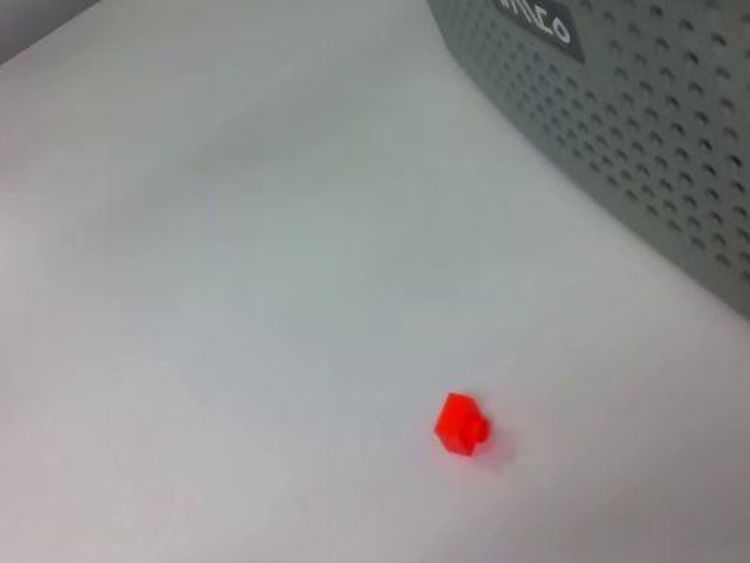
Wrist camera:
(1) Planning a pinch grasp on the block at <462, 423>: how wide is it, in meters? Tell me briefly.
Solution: From the image, the width of the block at <462, 423> is estimated at 0.018 meters.
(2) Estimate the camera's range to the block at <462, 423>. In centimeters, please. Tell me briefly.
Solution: From the viewpoint of this photo, the block at <462, 423> is 30.5 centimeters away.
